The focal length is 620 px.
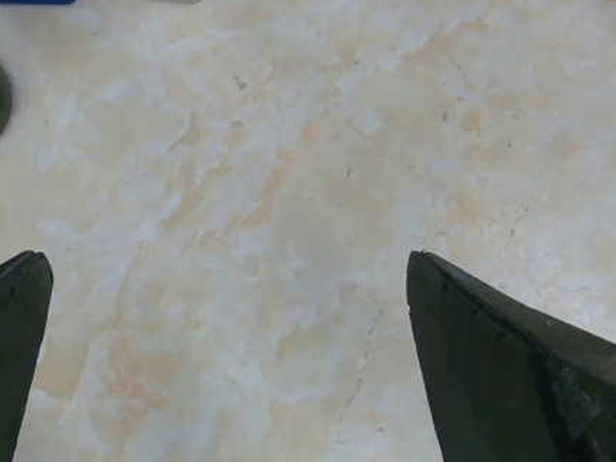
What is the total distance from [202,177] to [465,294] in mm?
246

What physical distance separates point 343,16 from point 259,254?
150 millimetres

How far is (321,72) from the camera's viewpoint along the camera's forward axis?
0.357m

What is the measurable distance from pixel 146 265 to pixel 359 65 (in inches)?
6.52

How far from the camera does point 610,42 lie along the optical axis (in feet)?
1.179

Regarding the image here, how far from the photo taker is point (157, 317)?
328 millimetres

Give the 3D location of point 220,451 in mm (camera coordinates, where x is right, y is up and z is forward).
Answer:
(-45, -110, 315)

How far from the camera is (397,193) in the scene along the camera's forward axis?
34.2 centimetres

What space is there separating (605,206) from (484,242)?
0.064 m

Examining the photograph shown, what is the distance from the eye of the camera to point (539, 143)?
34.7 cm

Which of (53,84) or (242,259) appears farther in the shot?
(53,84)

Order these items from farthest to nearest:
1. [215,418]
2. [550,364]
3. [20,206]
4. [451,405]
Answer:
[20,206] > [215,418] > [451,405] > [550,364]

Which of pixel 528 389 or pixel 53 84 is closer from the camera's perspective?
pixel 528 389

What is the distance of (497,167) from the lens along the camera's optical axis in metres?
0.345

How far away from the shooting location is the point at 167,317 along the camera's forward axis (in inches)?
12.92

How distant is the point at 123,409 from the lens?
1.045 feet

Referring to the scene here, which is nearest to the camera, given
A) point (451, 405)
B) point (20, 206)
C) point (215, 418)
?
point (451, 405)

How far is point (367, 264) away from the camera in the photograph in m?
0.334

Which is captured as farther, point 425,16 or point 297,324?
point 425,16

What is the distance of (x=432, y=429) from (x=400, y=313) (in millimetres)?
57

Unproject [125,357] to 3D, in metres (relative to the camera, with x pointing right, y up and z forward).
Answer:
(-0.097, -0.067, 0.324)

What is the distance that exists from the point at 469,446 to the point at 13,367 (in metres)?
0.088

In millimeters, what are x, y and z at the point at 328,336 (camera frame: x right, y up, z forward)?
(9, -53, 326)
